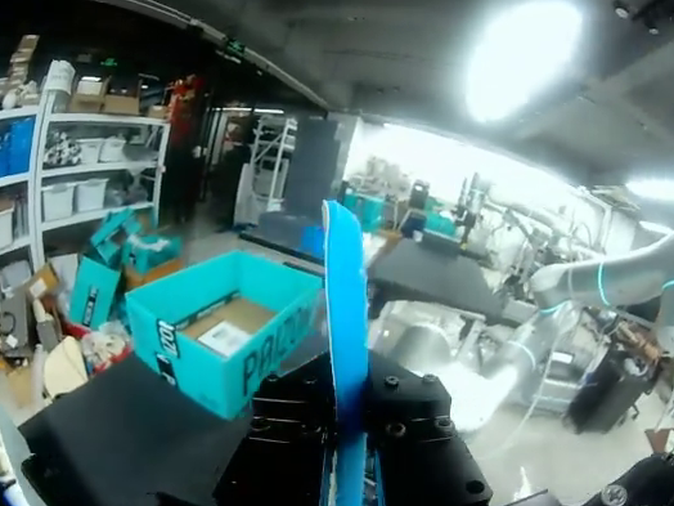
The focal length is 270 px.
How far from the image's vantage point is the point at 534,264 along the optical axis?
290.1 centimetres

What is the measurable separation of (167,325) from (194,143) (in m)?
2.819

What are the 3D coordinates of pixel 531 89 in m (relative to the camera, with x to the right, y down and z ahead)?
(2.594, -2.237, 2.460)

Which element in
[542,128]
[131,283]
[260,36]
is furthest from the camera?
[542,128]

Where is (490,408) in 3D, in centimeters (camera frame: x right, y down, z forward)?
(24.4, 25.1, 33.2)

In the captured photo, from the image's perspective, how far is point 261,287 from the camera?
0.791m

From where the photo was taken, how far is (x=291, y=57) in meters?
3.504

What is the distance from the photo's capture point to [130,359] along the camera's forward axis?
43.9cm

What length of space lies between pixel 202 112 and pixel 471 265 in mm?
3115

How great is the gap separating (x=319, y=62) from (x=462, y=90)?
2561 mm

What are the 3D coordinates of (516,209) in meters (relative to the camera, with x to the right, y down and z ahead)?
(0.903, -0.225, 1.146)

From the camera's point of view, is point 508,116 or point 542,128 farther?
point 508,116

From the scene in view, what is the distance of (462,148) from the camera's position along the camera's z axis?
4.969 meters

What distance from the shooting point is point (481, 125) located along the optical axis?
4609 mm

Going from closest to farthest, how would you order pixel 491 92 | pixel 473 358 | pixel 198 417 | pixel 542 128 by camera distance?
pixel 198 417
pixel 473 358
pixel 491 92
pixel 542 128

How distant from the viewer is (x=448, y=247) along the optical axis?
2110 millimetres

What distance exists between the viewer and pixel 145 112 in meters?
1.716

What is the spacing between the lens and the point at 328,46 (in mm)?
3618

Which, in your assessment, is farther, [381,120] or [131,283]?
[381,120]

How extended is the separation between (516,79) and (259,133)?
3975 mm

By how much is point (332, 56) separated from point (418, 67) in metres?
1.595

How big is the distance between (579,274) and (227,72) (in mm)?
4685

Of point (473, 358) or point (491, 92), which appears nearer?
point (473, 358)
